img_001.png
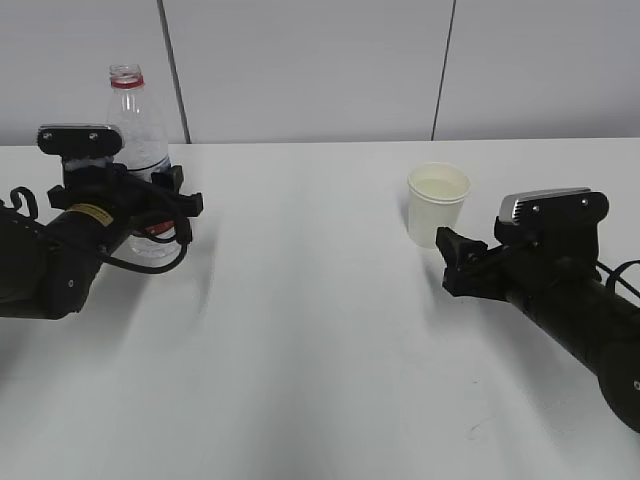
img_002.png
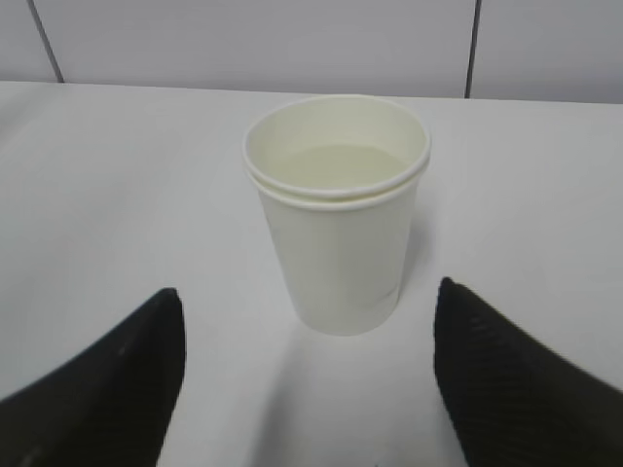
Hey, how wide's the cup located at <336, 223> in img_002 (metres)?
0.060 m

